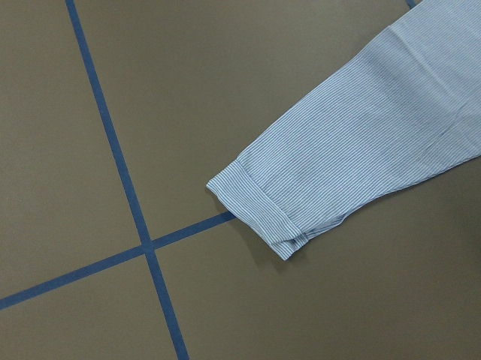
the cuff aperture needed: 35 millimeters
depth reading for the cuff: 366 millimeters
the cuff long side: 111 millimeters
